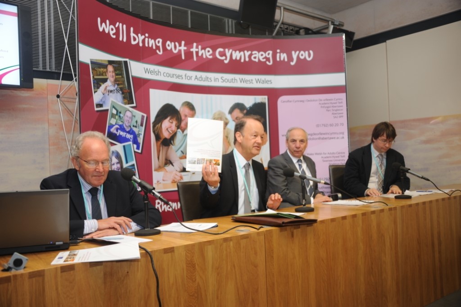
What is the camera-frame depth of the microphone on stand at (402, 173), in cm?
320.1
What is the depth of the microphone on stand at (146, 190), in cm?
177.1
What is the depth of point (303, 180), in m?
2.457
